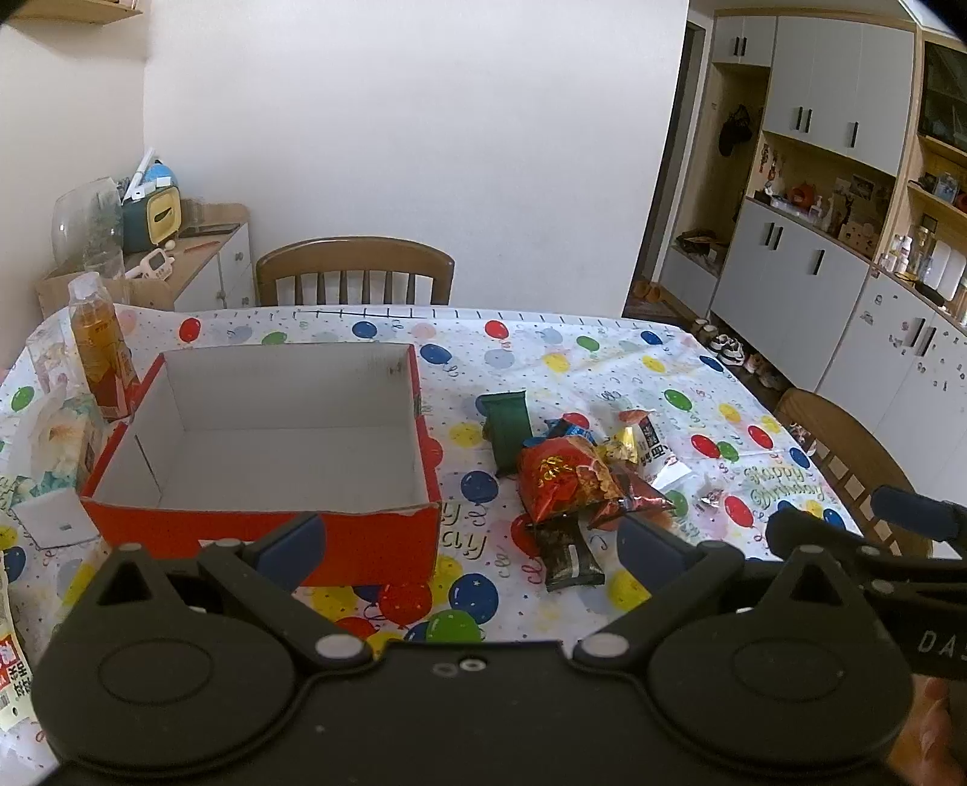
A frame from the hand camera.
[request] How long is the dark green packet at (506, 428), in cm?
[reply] It comes to about 8.6 centimeters.
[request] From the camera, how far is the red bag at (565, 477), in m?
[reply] Approximately 0.377 meters.
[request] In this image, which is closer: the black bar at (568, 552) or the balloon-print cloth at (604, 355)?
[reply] It's the black bar.
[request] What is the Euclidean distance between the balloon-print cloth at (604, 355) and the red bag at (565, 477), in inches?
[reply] Just about 14.5 inches.
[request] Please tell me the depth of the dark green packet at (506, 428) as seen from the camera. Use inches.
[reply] It's about 18.6 inches away.
